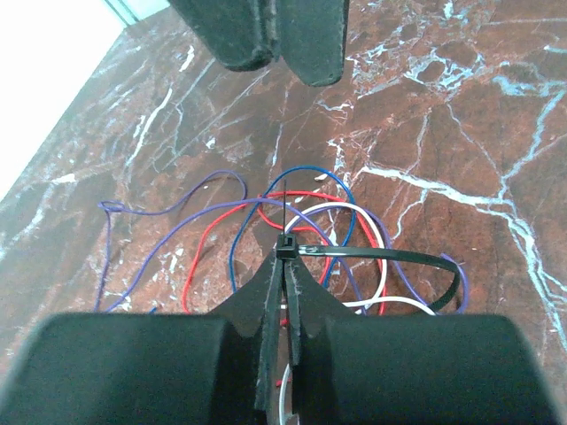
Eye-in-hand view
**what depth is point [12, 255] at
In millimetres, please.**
about 377 millimetres

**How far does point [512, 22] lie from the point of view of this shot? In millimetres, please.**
about 216 millimetres

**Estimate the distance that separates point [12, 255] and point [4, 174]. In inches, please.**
about 7.1 inches

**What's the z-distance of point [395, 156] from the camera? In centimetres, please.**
about 20.6 centimetres

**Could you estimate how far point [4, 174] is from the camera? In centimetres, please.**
about 48.8 centimetres

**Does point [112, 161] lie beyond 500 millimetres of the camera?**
no

